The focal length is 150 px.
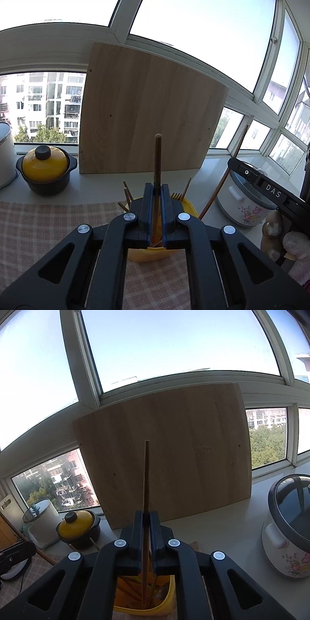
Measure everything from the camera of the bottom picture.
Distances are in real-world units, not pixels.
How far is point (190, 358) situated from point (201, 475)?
1.407 feet

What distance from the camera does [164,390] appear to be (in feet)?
1.263

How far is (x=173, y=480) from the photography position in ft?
1.480

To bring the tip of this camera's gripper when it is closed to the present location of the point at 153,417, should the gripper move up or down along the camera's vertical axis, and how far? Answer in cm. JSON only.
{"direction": "up", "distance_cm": 18.2}

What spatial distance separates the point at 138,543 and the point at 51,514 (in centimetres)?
59.1

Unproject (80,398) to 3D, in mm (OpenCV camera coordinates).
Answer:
(-239, -226, 400)

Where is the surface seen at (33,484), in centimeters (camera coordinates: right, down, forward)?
(-64.5, 9.4, 57.8)

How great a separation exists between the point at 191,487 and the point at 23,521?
67.3 centimetres

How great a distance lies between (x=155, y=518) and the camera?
108 millimetres

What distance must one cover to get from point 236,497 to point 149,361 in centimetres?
58.3

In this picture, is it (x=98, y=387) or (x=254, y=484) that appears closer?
(x=98, y=387)

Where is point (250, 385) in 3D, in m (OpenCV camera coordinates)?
(0.352, -0.295, 0.391)

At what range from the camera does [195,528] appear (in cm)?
42.6

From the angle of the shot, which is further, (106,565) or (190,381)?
(190,381)

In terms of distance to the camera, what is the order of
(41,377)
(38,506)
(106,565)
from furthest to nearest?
(38,506), (41,377), (106,565)

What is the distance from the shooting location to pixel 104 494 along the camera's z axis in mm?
462

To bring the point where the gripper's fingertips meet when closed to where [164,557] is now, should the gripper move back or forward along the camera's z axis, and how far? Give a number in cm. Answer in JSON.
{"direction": "back", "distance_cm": 5.6}

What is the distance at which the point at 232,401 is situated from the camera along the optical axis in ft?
1.275

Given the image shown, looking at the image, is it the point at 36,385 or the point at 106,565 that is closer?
the point at 106,565

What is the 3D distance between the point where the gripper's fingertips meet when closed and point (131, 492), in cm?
34.3

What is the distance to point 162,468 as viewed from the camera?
441 millimetres

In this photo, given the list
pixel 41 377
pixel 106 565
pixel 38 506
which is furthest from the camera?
pixel 38 506

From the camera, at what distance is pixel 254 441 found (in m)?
0.550

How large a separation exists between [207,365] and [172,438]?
345 millimetres

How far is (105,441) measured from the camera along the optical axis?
0.419 metres

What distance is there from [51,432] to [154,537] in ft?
1.768

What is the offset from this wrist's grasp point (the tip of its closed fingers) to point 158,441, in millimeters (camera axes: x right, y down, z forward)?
(19, -112, 295)
